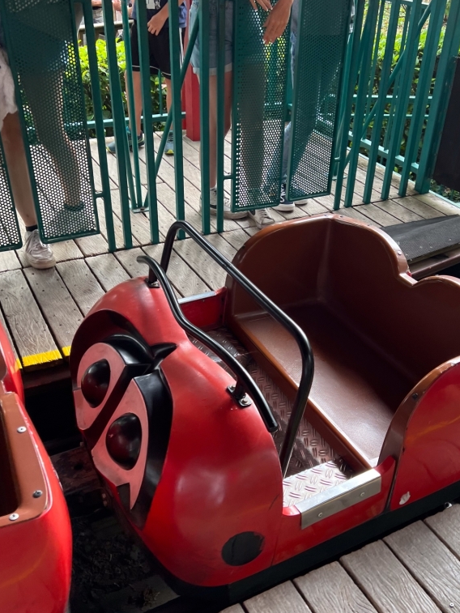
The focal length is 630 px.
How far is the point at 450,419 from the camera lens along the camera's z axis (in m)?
1.52

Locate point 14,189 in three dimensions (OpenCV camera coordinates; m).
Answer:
(-0.83, -0.45, 2.52)

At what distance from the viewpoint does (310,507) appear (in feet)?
4.72

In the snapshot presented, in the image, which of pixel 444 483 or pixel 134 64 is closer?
pixel 444 483

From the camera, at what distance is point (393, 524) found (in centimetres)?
172

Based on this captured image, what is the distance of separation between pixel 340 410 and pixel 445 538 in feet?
1.59

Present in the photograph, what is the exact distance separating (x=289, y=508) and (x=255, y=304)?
89cm

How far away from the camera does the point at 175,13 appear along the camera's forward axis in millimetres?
2426

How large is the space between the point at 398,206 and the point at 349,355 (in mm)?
1406

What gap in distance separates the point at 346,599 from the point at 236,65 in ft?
6.53

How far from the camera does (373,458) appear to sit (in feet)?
5.73

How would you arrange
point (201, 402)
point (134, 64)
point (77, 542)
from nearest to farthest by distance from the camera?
point (201, 402)
point (77, 542)
point (134, 64)

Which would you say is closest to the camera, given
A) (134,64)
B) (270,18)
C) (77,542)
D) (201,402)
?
(201,402)

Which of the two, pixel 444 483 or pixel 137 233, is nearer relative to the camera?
pixel 444 483

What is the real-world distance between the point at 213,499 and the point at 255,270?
1.08 meters

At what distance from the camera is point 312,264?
7.58ft

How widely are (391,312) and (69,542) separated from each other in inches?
51.5

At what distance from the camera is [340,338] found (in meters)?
2.27

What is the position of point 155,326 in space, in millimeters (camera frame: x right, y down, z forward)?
(-177, 49, 1522)

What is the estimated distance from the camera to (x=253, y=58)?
2.57 m

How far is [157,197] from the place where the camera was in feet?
10.5

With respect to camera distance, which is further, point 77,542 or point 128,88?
point 128,88

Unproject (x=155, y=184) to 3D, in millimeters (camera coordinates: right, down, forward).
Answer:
(-305, -500, 2635)
